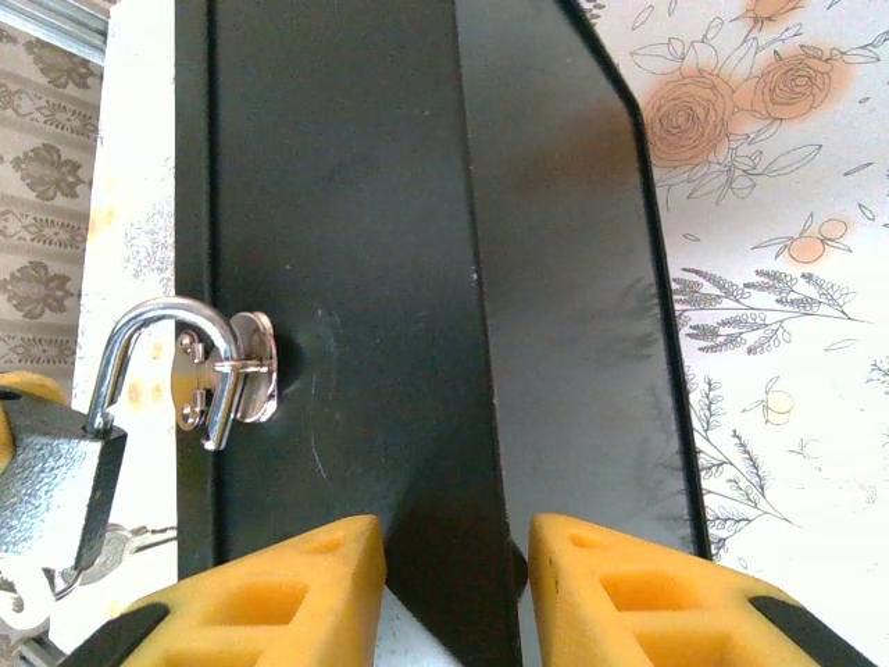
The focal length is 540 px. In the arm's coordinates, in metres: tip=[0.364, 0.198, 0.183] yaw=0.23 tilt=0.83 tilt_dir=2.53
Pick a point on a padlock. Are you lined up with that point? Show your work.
Padlock: at (49, 487)
Where the gripper would land if lowered straight down: (455, 539)
Error right in the image: about -0.065 m
Error up in the image: about 0.009 m
Image right, in the arm's axes = (cos(yaw), sin(yaw)) = (cos(0.23), sin(0.23)) = (0.974, 0.228)
Image up, in the arm's axes = (-sin(yaw), cos(yaw)) = (-0.228, 0.974)
Move = error right * image right + error up * image up = -0.065 * (0.974, 0.228) + 0.009 * (-0.228, 0.974) = (-0.065, -0.006) m
Target = tip + move = (0.364, 0.198) + (-0.065, -0.006) = (0.299, 0.192) m
Length of the move = sqrt((-0.065)^2 + (-0.006)^2) = 0.065 m
Lined up (within 0.02 m)? 0.065 >= 0.02, so no
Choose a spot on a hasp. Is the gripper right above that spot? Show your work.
Hasp: at (229, 367)
Where the gripper would land if lowered straight down: (455, 539)
Error right in the image: about -0.039 m
Error up in the image: about 0.031 m
Image right, in the arm's axes = (cos(yaw), sin(yaw)) = (cos(0.23), sin(0.23)) = (0.974, 0.228)
Image up, in the arm's axes = (-sin(yaw), cos(yaw)) = (-0.228, 0.974)
Move = error right * image right + error up * image up = -0.039 * (0.974, 0.228) + 0.031 * (-0.228, 0.974) = (-0.045, 0.021) m
Target = tip + move = (0.364, 0.198) + (-0.045, 0.021) = (0.319, 0.219) m
Length of the move = sqrt((-0.045)^2 + 0.021^2) = 0.050 m
Lined up (within 0.02 m)? 0.050 >= 0.02, so no
